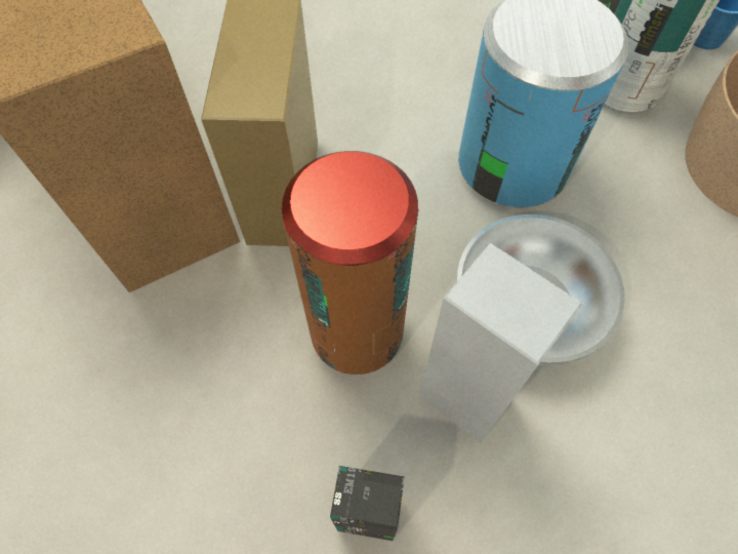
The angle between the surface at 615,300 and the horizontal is 79°.
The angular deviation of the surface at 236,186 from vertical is 0°.
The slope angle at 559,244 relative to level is 53°.
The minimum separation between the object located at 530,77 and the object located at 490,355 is 4 in.
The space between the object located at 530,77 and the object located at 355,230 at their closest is 4 in.
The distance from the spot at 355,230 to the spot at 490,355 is 3 in.
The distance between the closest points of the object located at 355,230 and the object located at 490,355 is 1 in.
